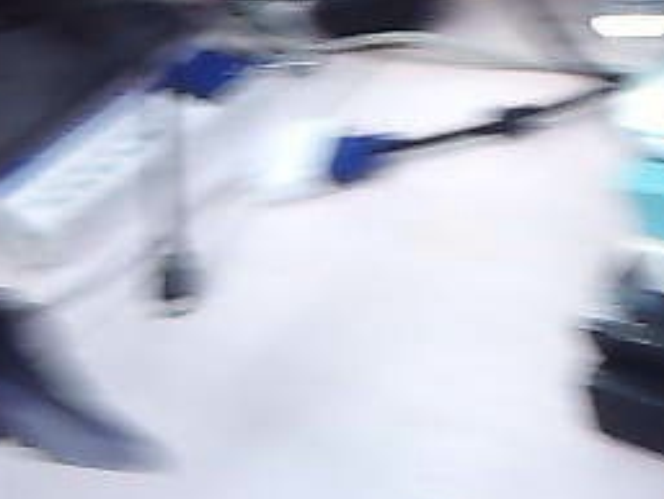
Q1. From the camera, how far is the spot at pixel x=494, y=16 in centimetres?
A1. About 75.7 cm.

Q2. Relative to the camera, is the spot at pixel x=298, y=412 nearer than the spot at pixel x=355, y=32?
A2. Yep.

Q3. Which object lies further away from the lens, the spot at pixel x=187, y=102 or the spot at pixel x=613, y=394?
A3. The spot at pixel x=187, y=102.

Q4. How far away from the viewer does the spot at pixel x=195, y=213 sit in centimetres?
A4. About 72.4 cm.

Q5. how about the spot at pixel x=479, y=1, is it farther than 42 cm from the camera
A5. Yep.

